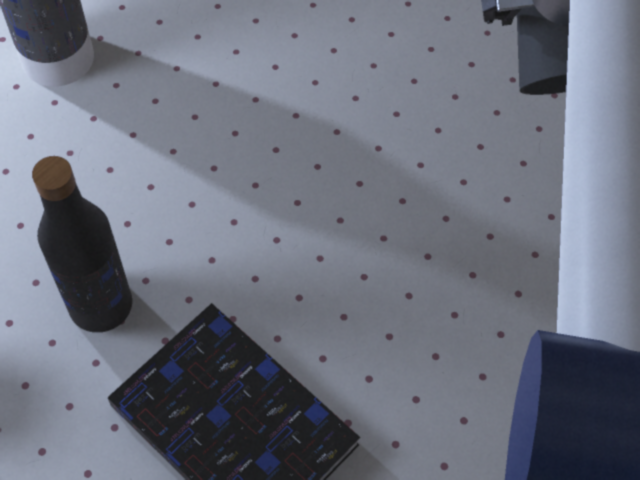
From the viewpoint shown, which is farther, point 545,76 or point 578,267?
point 545,76

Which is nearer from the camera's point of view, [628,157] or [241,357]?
[628,157]

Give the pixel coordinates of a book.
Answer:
[230,409]

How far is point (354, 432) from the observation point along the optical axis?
3.251 feet

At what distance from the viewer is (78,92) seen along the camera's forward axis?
1184mm

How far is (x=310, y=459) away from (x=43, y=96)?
0.479m

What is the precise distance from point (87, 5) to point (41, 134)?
170mm

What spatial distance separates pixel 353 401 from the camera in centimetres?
102.7

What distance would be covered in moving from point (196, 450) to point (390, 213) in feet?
0.994

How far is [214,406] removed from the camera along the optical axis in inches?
39.40

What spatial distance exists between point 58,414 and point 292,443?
8.34 inches

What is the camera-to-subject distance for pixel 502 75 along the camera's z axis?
3.938ft

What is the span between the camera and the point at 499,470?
998 mm

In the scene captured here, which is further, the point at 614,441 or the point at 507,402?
the point at 507,402

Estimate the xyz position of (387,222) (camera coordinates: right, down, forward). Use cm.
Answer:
(6.6, -1.7, 111.5)

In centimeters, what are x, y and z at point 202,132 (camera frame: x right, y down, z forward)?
(-11.9, -10.9, 116.3)

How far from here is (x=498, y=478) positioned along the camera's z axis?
995 millimetres

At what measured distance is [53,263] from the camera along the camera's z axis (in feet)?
3.095
